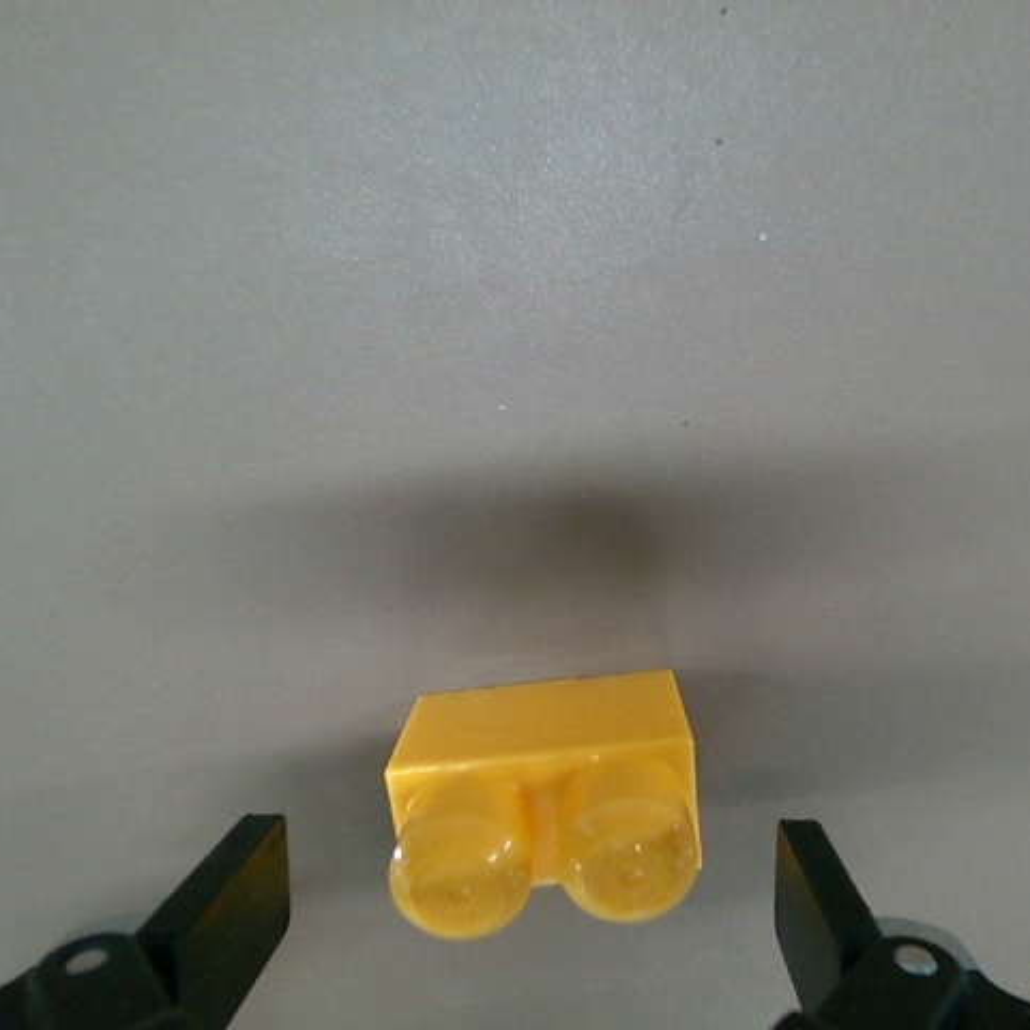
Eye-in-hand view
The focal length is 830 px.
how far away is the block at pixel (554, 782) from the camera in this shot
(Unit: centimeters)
16.8 centimeters
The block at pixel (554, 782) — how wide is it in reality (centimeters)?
6.2 centimeters
